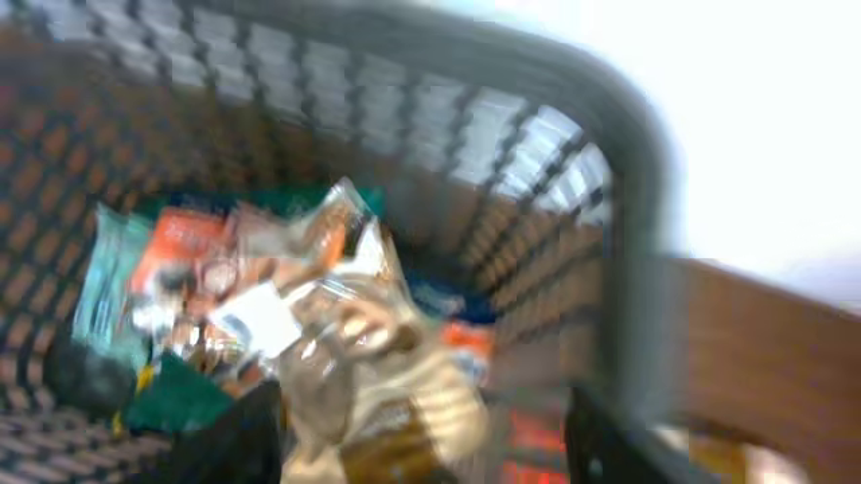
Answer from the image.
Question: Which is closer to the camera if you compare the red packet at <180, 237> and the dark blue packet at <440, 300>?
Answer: the red packet

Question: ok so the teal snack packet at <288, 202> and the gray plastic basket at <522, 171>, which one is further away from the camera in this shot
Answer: the teal snack packet

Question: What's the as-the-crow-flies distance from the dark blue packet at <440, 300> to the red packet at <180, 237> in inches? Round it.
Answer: about 8 inches

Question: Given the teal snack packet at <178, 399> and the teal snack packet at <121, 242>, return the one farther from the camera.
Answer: the teal snack packet at <121, 242>

